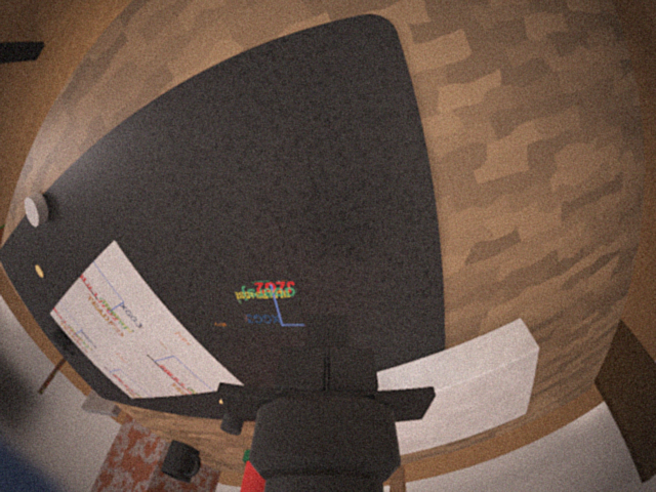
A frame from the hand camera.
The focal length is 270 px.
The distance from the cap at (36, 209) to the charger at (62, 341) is 268 mm.
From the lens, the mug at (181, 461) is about 400 mm away.
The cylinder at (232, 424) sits 304 mm from the camera.
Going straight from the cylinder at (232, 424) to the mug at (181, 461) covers 301 mm.
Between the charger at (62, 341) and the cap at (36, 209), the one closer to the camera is the cap.
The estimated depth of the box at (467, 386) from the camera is 197 mm.
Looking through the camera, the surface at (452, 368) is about 210 mm away.
